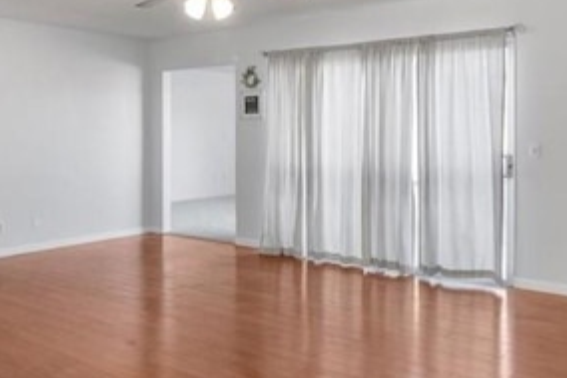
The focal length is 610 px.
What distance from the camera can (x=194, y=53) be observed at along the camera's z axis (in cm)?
733

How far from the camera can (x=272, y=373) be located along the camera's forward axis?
134 inches

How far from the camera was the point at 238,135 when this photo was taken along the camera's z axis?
7098 mm

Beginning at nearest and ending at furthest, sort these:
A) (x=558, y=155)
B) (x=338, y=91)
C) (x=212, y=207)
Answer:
(x=558, y=155)
(x=338, y=91)
(x=212, y=207)

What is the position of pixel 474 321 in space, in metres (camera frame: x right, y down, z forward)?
(1.31, 0.91, 4.40)

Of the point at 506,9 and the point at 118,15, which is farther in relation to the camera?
the point at 118,15

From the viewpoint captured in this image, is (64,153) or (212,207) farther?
(212,207)

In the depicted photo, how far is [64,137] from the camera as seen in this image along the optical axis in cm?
698

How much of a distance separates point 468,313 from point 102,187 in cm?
465

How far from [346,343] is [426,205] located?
2.05 meters

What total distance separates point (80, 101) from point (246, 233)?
251 cm

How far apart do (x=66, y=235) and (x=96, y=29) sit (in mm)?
2433

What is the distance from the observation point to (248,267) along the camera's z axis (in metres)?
6.00

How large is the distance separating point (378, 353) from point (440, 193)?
7.05 ft

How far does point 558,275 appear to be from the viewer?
5.10 meters

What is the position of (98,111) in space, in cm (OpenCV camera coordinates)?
(-227, -96, 735)

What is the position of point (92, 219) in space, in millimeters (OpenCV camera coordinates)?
(-2315, 353, 7338)

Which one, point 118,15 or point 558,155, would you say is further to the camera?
point 118,15

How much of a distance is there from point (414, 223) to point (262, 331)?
2.15 meters

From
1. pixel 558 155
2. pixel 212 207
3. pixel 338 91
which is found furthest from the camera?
pixel 212 207

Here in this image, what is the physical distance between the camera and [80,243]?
712cm

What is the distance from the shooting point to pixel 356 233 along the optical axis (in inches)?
239

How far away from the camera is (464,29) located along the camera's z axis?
5392mm
